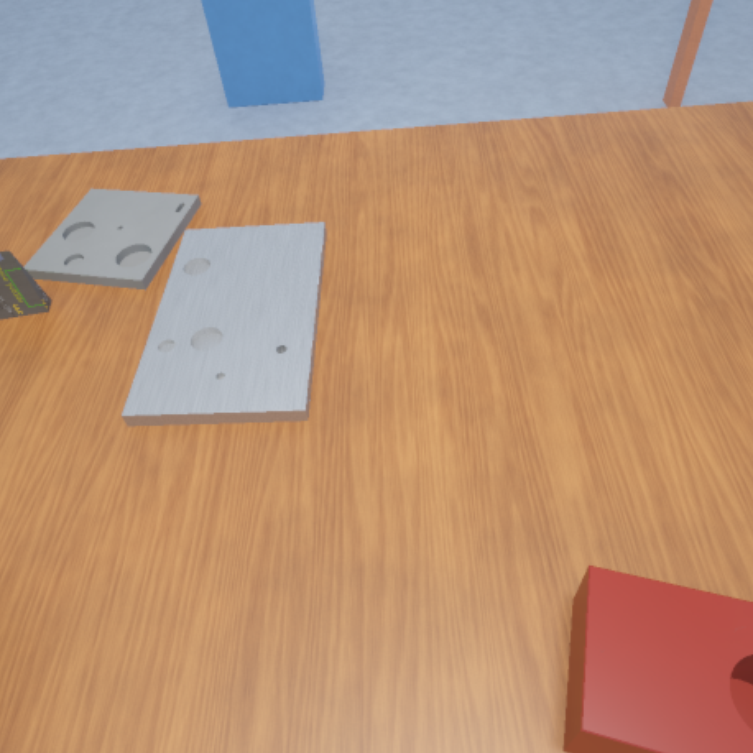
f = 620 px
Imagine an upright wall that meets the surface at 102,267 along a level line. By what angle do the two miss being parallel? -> 89°
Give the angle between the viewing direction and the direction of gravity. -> 40°
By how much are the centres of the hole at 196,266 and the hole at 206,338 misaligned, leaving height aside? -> 7.1 cm
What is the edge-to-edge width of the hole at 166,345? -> 1.1 cm
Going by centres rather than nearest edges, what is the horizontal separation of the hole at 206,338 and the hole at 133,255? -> 11.0 cm
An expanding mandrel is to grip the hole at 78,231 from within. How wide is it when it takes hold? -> 2.4 cm
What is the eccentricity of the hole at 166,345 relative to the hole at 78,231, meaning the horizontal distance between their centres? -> 15.6 cm
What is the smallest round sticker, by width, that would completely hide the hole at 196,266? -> 1.8 cm
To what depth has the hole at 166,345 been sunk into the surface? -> 0.3 cm
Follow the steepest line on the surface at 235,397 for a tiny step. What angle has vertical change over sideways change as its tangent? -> 0°
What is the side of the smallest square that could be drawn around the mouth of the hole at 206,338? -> 1.9 cm
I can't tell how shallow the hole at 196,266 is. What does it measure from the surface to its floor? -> 0.5 cm
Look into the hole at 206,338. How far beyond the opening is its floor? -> 0.5 cm
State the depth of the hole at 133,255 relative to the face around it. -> 0.7 cm
